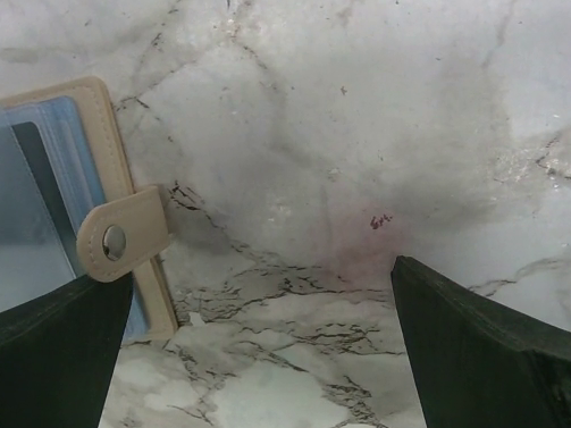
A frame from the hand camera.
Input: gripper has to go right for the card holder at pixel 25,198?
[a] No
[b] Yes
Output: a
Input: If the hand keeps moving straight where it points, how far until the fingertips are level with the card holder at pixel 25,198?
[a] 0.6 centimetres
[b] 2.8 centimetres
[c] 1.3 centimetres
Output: b
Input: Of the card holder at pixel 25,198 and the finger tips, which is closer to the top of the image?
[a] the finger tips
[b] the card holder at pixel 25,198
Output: b
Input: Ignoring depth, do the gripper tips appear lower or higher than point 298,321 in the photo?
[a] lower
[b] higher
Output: b
